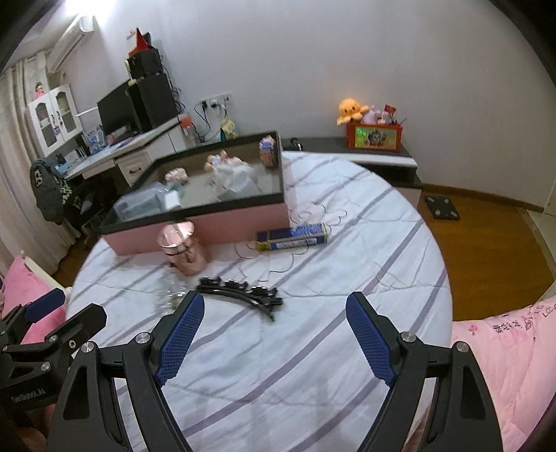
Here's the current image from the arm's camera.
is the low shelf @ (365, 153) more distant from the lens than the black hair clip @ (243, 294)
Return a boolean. true
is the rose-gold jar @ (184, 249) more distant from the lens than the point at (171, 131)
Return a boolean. false
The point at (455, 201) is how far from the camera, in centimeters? The depth of the point at (455, 201) is 121.7 centimeters.
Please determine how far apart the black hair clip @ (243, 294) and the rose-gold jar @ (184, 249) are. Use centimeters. Between the black hair clip @ (243, 294) and the rose-gold jar @ (184, 249), the distance is 7.8 centimeters.
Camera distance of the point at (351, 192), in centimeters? The camera sees the point at (351, 192) at a depth of 29.0 centimeters.
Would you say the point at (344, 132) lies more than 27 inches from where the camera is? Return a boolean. true
